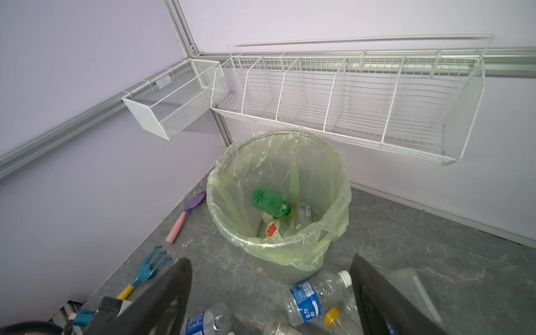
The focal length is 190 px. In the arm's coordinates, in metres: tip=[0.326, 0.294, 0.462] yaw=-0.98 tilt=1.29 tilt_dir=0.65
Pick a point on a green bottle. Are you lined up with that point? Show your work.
Green bottle: at (271, 203)
Spot straight below the gripper: below the picture
Offset right in the picture ≈ -0.057 m
Offset up in the picture ≈ 0.268 m
Picture right, in the arm's axes = (cos(yaw), sin(yaw)) = (cos(-0.98), sin(-0.98)) = (0.557, -0.830)
Picture up, in the arm's axes = (-sin(yaw), cos(yaw)) = (0.830, 0.557)
Move = offset right * picture right + offset up * picture up = -0.057 * (0.557, -0.830) + 0.268 * (0.830, 0.557) = (0.191, 0.197) m
Target = tip + move = (0.326, 0.294) + (0.191, 0.197) = (0.517, 0.491) m
Length of the move = sqrt(0.191^2 + 0.197^2) = 0.274 m
Lined up (within 0.02 m)? 0.274 >= 0.02, so no
